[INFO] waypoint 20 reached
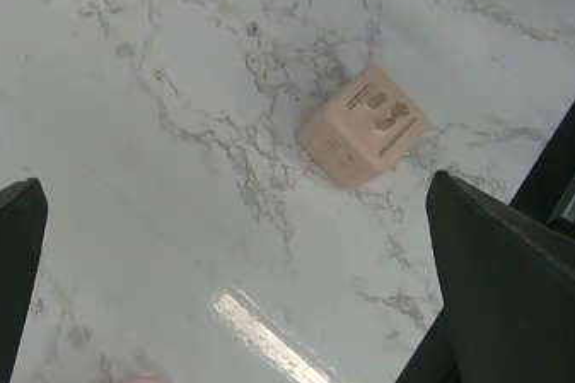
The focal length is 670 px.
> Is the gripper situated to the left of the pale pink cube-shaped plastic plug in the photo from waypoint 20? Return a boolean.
true
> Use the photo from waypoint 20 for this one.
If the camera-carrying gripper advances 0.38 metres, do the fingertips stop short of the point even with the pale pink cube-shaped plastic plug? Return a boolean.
false
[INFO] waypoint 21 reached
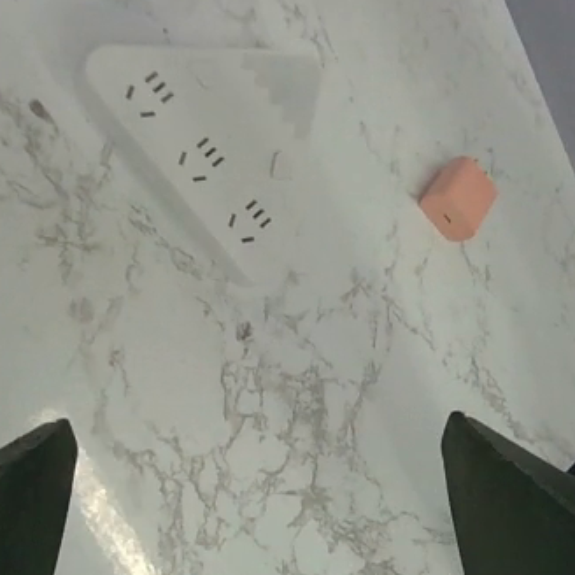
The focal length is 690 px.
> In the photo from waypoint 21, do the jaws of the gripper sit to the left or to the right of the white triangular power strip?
right
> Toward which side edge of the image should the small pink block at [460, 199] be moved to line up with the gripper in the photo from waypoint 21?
left
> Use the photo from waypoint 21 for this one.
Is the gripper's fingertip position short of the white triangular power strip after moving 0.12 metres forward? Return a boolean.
true
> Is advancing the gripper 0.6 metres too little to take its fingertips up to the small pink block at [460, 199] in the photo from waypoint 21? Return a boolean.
false
